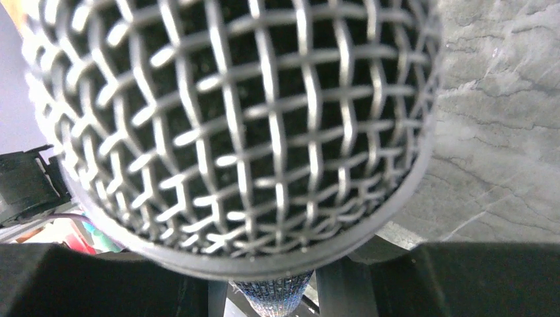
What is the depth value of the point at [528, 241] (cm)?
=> 10
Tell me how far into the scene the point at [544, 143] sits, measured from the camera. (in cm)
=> 9
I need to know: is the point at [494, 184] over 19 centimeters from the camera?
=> No
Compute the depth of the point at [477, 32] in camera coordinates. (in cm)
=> 9
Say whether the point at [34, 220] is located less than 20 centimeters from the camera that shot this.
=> No
